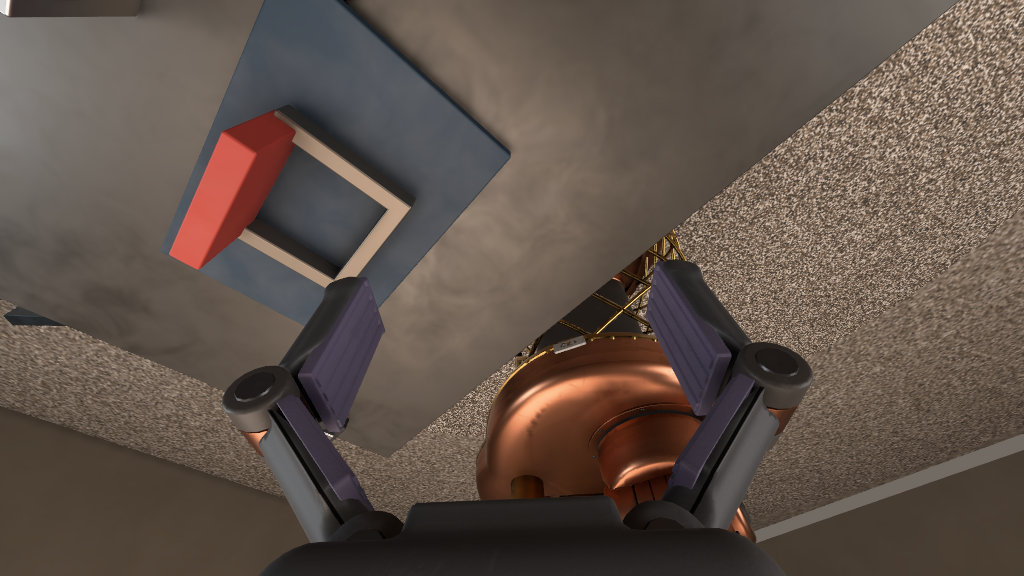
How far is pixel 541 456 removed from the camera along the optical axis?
56.8 centimetres

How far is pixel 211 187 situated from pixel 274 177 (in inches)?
2.62

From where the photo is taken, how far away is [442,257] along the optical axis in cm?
40.4

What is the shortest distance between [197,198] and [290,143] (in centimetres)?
7.6

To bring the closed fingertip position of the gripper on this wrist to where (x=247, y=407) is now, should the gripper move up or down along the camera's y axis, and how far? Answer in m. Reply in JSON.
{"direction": "down", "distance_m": 0.024}

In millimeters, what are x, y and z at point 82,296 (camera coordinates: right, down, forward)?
(-479, 9, 427)

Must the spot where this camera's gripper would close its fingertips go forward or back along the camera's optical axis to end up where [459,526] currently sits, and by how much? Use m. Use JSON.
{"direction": "back", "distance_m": 0.080}

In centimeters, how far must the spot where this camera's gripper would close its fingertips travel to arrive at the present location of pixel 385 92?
24.5

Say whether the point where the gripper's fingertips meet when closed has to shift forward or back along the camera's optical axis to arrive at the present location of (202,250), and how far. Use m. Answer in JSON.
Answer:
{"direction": "forward", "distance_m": 0.151}

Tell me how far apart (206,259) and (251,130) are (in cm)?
11.1

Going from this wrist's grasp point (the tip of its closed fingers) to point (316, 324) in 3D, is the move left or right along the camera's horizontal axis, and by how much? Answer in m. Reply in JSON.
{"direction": "left", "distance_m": 0.056}

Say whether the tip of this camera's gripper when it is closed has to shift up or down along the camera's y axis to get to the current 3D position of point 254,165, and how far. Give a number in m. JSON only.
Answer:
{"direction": "up", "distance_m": 0.085}

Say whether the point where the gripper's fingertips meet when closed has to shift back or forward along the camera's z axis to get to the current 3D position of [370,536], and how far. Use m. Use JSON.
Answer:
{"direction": "back", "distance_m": 0.075}

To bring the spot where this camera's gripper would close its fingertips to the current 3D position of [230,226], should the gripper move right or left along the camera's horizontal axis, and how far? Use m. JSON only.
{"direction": "left", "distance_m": 0.219}

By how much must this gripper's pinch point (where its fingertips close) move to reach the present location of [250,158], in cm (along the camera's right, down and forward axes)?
(-17.0, -8.7, 11.2)

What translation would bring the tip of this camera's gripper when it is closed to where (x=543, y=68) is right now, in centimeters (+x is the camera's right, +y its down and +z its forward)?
(2.5, -17.7, 16.7)

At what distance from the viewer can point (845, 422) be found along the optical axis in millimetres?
2003

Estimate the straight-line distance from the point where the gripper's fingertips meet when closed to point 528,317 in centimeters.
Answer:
31.9

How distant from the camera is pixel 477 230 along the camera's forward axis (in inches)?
15.19

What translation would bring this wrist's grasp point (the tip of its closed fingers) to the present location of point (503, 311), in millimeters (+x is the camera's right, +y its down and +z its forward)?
(-10, 25, 311)
